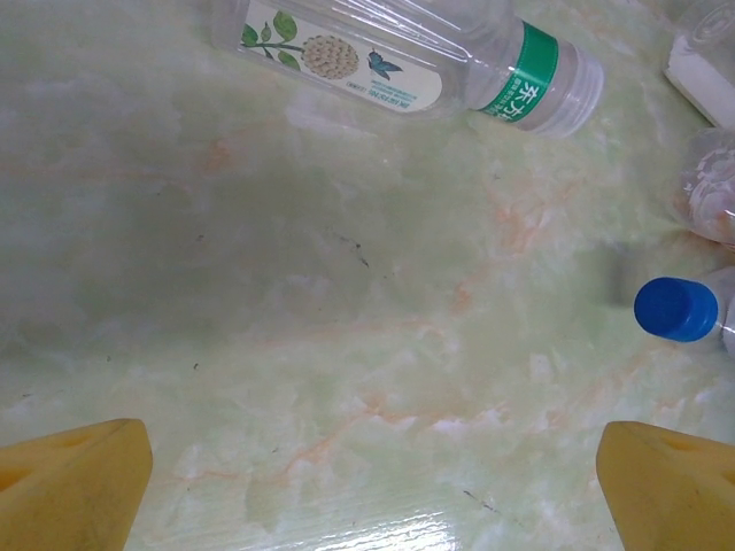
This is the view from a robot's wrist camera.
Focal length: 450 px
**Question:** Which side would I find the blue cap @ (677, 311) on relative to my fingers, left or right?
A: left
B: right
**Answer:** B

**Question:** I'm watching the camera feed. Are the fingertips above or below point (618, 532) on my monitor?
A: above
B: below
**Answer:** A

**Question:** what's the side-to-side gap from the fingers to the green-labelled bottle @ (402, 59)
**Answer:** Right by 0.9 centimetres.

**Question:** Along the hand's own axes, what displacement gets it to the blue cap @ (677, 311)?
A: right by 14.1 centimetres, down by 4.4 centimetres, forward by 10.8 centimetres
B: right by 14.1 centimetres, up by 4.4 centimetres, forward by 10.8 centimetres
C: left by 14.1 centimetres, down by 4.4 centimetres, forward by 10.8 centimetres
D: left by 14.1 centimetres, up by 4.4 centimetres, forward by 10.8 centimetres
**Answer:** A

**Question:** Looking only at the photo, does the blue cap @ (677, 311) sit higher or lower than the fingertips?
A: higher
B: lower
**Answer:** A

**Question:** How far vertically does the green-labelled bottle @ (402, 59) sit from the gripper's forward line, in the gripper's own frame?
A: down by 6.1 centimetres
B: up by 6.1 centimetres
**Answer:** B

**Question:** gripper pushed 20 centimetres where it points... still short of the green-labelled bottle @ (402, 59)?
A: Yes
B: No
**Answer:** B

